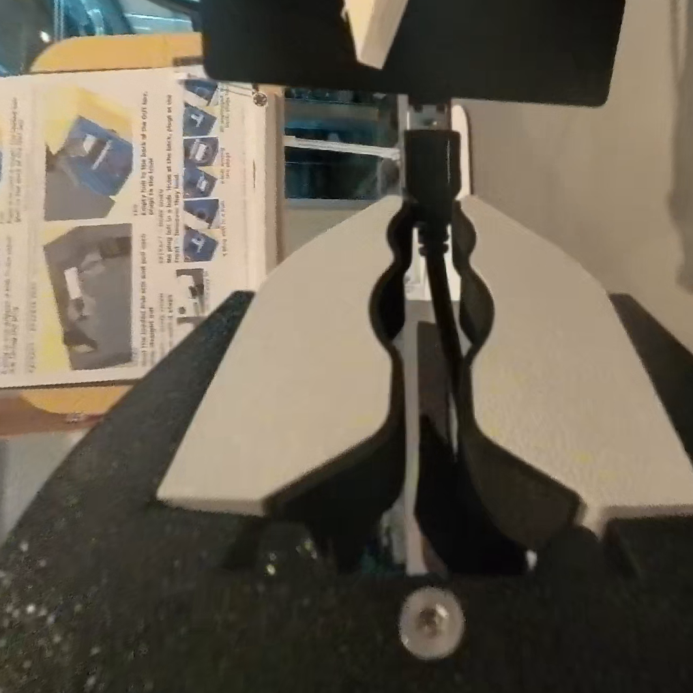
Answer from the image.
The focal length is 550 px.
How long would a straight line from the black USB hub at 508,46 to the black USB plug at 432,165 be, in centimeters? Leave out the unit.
3.9

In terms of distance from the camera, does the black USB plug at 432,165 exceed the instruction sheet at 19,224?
No.

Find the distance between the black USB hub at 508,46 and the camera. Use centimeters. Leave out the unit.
12.4

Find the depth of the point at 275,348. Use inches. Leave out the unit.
3.5

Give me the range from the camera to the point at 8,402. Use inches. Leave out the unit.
97.9

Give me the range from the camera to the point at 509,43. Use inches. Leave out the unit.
4.9

